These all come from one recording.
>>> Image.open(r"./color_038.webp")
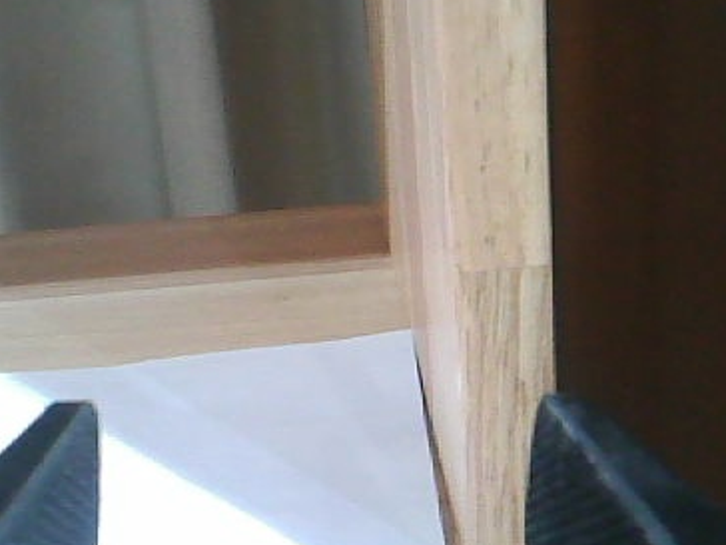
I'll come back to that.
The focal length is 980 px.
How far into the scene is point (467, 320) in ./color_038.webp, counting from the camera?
163 mm
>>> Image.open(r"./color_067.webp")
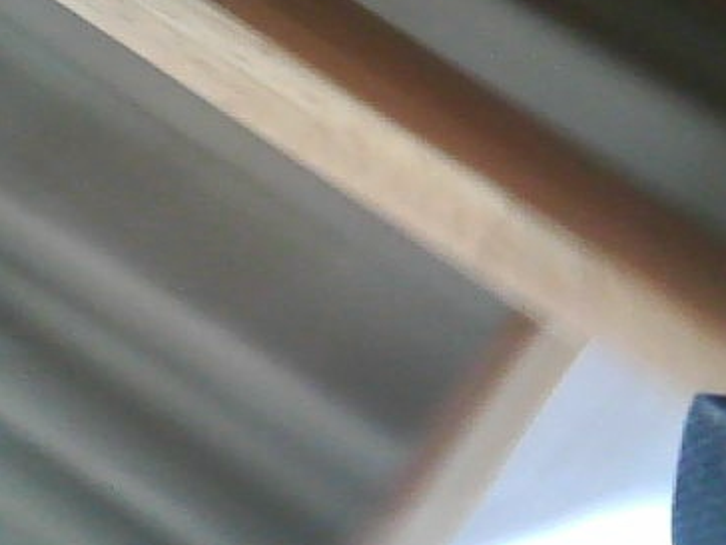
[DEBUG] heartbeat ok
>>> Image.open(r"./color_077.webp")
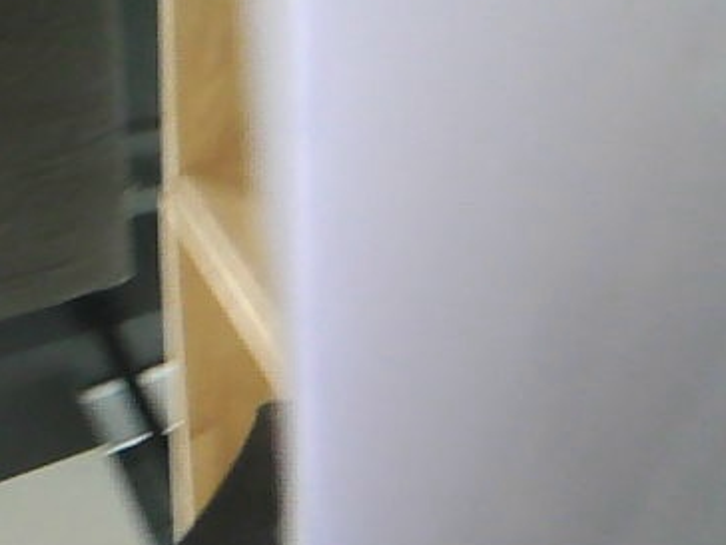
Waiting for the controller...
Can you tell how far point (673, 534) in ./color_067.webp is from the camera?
124 mm
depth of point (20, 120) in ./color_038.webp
556 mm
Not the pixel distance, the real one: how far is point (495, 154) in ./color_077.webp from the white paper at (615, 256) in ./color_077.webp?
17 mm
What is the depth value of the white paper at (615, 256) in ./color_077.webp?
104 mm
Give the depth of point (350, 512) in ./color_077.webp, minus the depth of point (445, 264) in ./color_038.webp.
-71 mm
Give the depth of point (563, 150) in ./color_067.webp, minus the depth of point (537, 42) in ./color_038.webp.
45 mm
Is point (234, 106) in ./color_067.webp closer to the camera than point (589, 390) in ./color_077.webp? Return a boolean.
false
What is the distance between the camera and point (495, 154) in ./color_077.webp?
99 mm
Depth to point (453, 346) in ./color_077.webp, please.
109 mm
